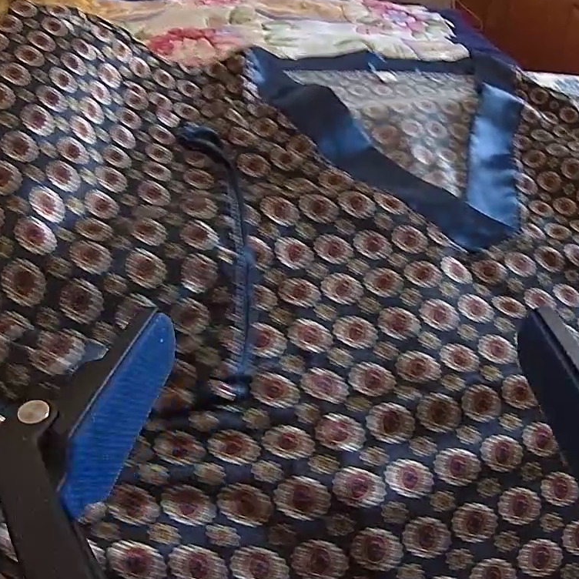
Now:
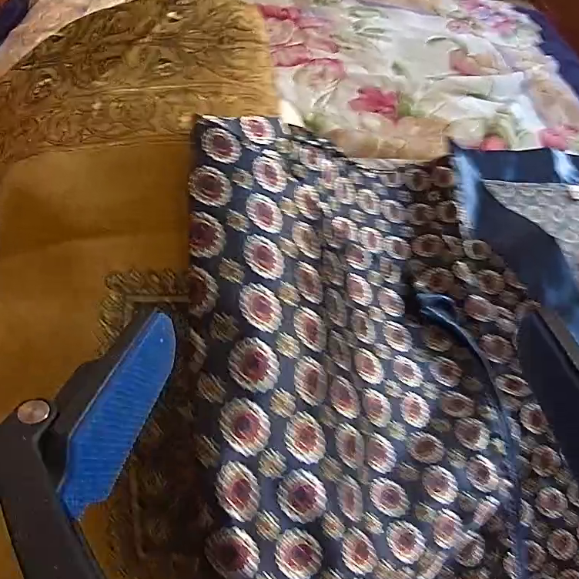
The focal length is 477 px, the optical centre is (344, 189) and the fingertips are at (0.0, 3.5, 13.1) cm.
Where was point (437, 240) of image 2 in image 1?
[222, 103]
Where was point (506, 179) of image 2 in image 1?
[309, 69]
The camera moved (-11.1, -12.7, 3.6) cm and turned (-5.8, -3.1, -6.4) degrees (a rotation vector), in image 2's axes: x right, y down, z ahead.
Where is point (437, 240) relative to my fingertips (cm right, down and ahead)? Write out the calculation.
Match in image 1: (222, 103)
Lens distortion: small
With the camera's turn undone = (222, 103) rotated by (5.8, 3.1, 6.4) degrees = (260, 42)
Shift in y = 42 - 240 = -198 px
Pixels from centre = 42 - 189 = -147 px
Depth = (focal length * move down - pixels from centre * move ahead) / shift = (477 * (-12.7) - (-147) * 3.6) / (-198) = (-6057.9 - (-529.2)) / (-198) = -5528.7 / (-198) = 27.9 cm
Right of the camera ~ 5.6 cm
Down from the camera ~ 3.1 cm
Offset = (right, down, depth) - fingertips = (5.6, 3.1, 27.9) - (0.0, 3.5, 13.1) = (5.6, -0.4, 14.8) cm
Between the fingers? no
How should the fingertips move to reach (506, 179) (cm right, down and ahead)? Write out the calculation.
Match in image 1: (309, 69)
Lens distortion: small
With the camera's turn undone = (309, 69) rotated by (5.8, 3.1, 6.4) degrees = (351, 15)
Shift in y = 15 - 179 = -164 px
Pixels from centre = 15 - 189 = -174 px
Depth = (focal length * move down - pixels from centre * move ahead) / shift = (477 * (-12.7) - (-174) * 3.6) / (-164) = (-6057.9 - (-626.4)) / (-164) = -5431.5 / (-164) = 33.1 cm
Right of the camera ~ 11.7 cm
Down from the camera ~ -0.7 cm
Offset = (right, down, depth) - fingertips = (11.7, -0.7, 33.1) - (0.0, 3.5, 13.1) = (11.7, -4.2, 20.0) cm
Between the fingers? no
